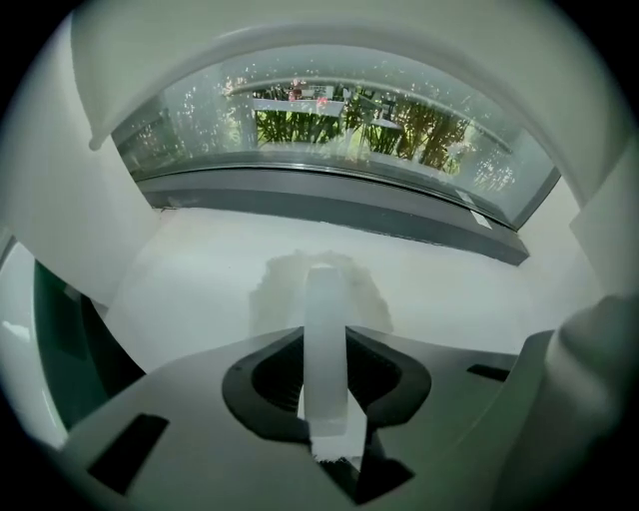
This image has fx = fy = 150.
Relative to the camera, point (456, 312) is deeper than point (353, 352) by 6.2 cm.
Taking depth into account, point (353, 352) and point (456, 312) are 16.0 cm apart.
